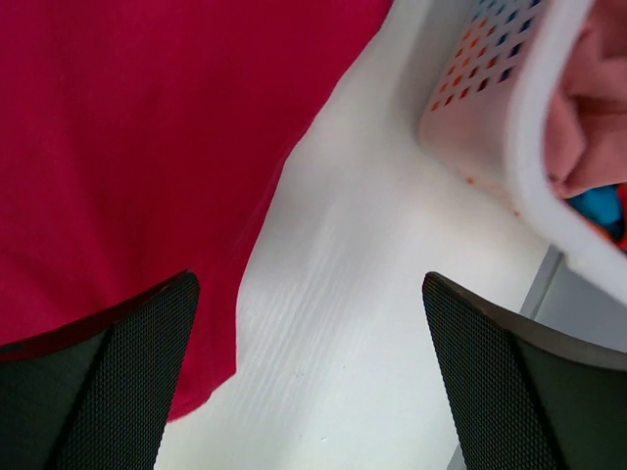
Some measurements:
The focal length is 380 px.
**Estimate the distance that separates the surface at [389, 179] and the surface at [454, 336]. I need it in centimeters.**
12.1

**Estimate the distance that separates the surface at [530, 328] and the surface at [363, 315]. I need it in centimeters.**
14.6

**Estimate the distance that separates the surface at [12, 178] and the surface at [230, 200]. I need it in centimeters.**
8.7

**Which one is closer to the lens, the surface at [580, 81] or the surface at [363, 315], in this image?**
surface at [580, 81]

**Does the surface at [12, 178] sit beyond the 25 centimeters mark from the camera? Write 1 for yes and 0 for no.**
0

